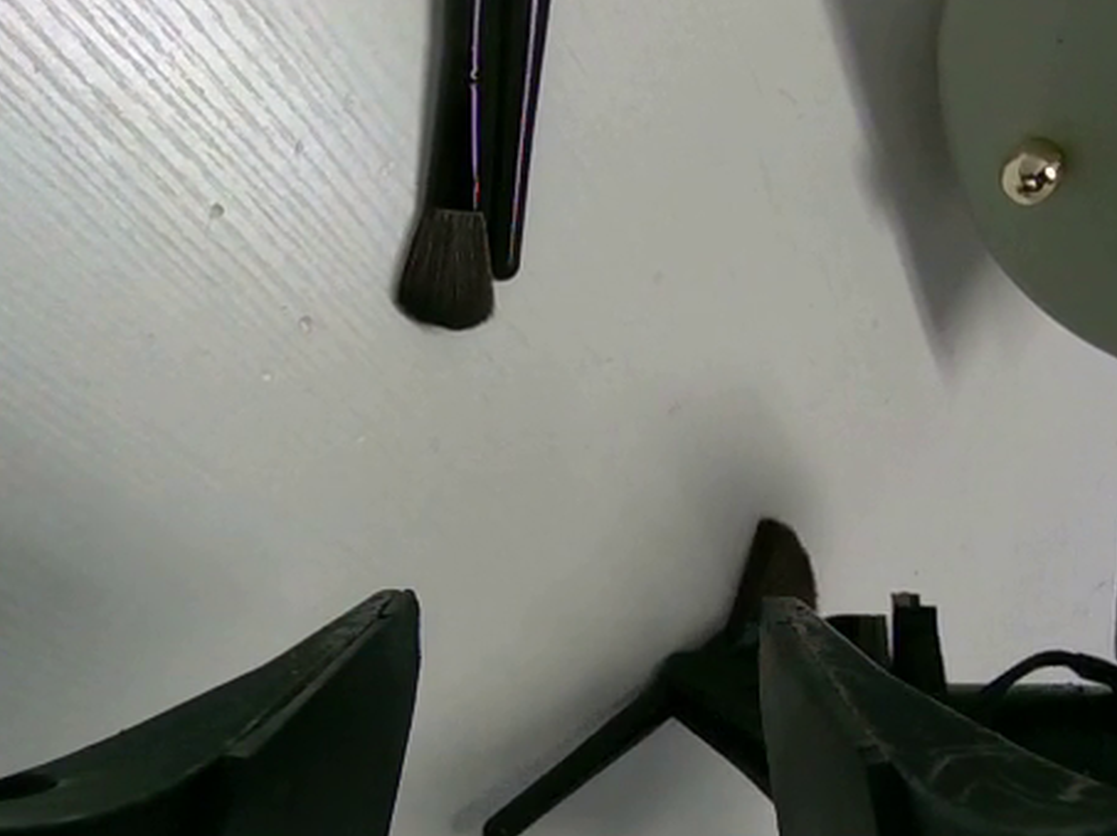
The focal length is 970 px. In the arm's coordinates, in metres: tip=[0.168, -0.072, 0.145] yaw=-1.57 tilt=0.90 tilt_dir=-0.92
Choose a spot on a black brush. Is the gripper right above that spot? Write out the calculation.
Black brush: pixel (454, 178)
Spot straight below the gripper: (217, 427)
Gap right in the image ≈ 0.069 m
Gap up in the image ≈ 0.055 m
Image right, in the arm's axes = (cos(yaw), sin(yaw)) = (cos(-1.57), sin(-1.57)) = (0.001, -1.000)
Image up, in the arm's axes = (-sin(yaw), cos(yaw)) = (1.000, 0.001)
Move = gap right × image right + gap up × image up = 0.069 × (0.001, -1.000) + 0.055 × (1.000, 0.001) = (0.055, -0.069) m
New position = tip + move = (0.168, -0.072) + (0.055, -0.069) = (0.223, -0.141) m
Length of the move = √(0.055² + (-0.069)²) = 0.088 m
Lined up (within 0.02 m)? 0.088 ≥ 0.02, so no
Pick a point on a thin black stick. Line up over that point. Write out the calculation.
Thin black stick: pixel (528, 30)
Spot straight below the gripper: (217, 427)
Gap right in the image ≈ 0.090 m
Gap up in the image ≈ 0.091 m
Image right, in the arm's axes = (cos(yaw), sin(yaw)) = (cos(-1.57), sin(-1.57)) = (0.001, -1.000)
Image up, in the arm's axes = (-sin(yaw), cos(yaw)) = (1.000, 0.001)
Move = gap right × image right + gap up × image up = 0.090 × (0.001, -1.000) + 0.091 × (1.000, 0.001) = (0.091, -0.090) m
New position = tip + move = (0.168, -0.072) + (0.091, -0.090) = (0.259, -0.162) m
Length of the move = √(0.091² + (-0.090)²) = 0.128 m
Lined up before the move (within 0.02 m)? 0.128 ≥ 0.02, so no
